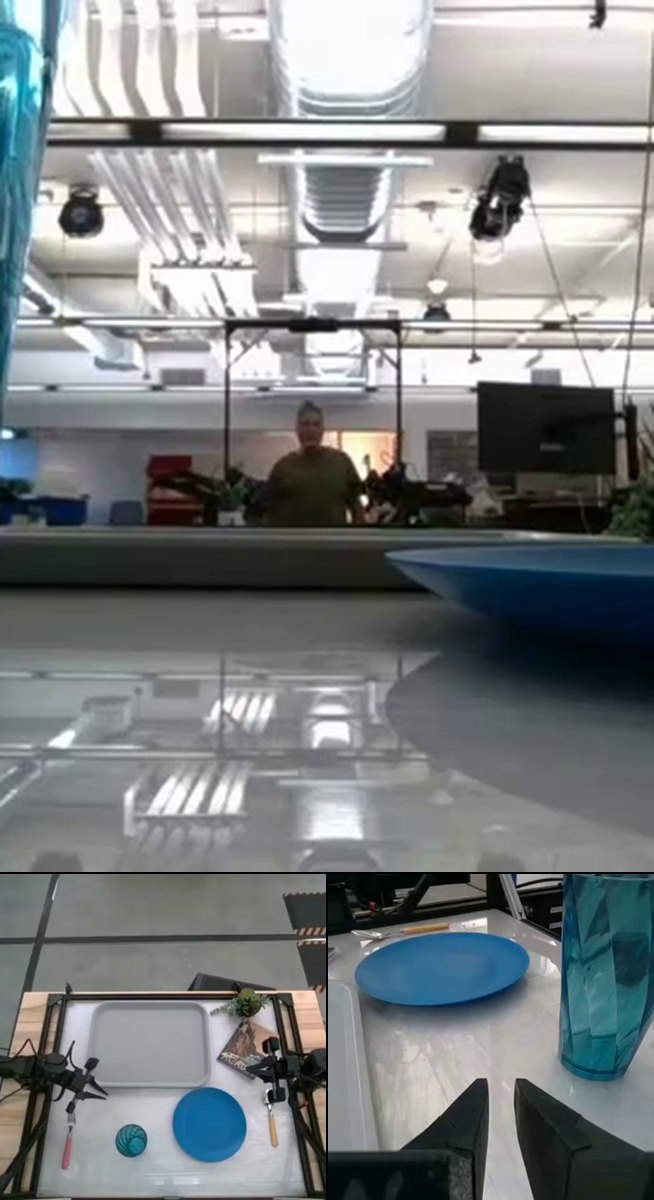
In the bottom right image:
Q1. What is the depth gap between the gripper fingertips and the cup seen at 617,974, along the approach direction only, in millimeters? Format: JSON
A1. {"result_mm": 102}

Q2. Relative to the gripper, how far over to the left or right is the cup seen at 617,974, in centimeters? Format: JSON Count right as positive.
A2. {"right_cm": 8.5}

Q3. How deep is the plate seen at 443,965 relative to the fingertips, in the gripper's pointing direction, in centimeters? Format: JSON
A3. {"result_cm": 39.9}

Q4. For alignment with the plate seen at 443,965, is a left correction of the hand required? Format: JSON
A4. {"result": true}

